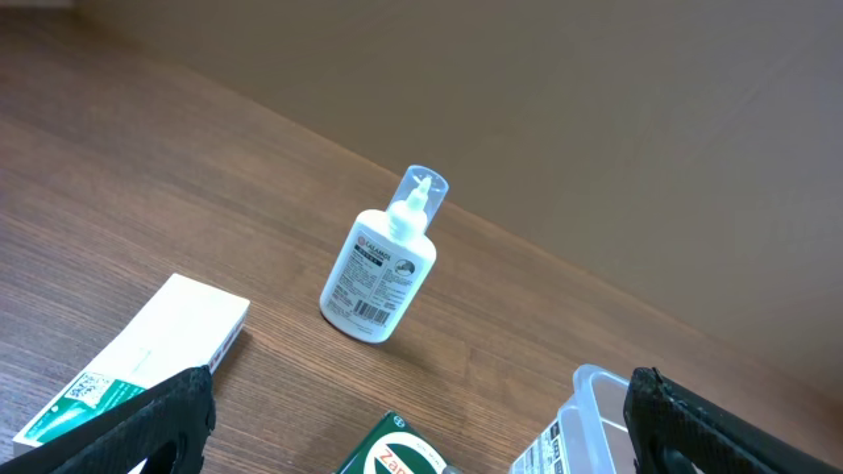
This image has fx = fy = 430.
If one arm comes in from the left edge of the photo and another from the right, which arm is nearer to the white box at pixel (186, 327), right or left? Left
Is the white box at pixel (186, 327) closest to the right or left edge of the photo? Left
